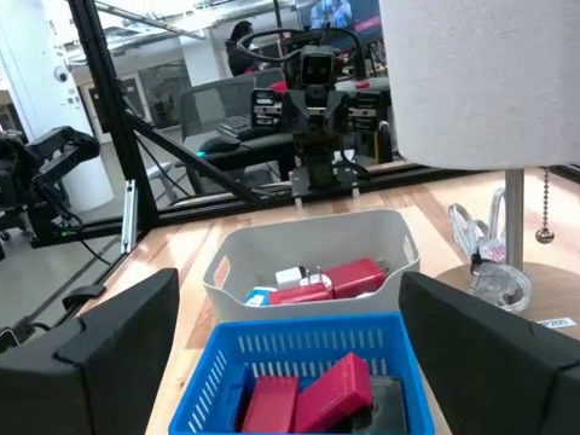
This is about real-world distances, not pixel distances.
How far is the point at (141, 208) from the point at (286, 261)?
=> 17.5 in
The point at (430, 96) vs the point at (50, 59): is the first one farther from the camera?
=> no
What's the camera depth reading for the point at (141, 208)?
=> 30.9 in
